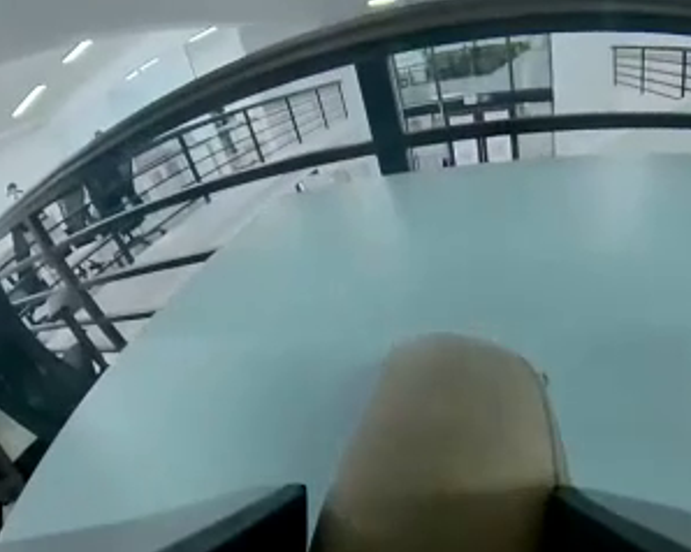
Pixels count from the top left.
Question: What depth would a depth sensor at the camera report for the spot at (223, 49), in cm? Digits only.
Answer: 512.8

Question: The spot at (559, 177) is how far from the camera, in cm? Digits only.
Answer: 43.1

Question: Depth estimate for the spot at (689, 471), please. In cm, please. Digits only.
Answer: 10.3

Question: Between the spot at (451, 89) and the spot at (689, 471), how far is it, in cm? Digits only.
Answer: 681.3

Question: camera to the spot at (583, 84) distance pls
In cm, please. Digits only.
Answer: 470.5

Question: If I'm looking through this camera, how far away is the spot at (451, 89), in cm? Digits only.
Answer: 575.9

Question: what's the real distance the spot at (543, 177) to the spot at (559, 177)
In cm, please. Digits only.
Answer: 2.3

